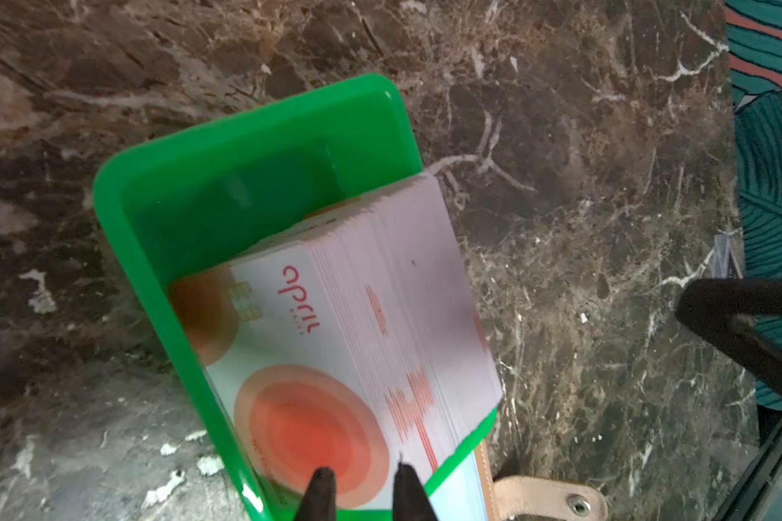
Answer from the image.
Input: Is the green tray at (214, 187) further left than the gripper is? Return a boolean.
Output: true
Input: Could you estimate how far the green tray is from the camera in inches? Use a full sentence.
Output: The image puts the green tray at a depth of 5.7 in.
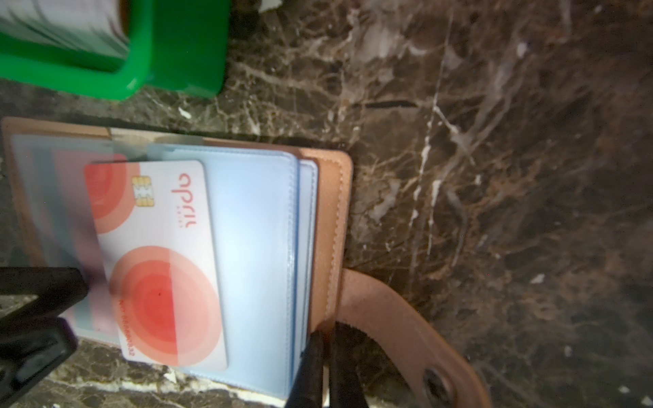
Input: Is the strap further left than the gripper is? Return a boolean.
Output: false
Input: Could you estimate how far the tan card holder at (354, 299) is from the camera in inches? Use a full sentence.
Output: The image puts the tan card holder at a depth of 3.5 in.
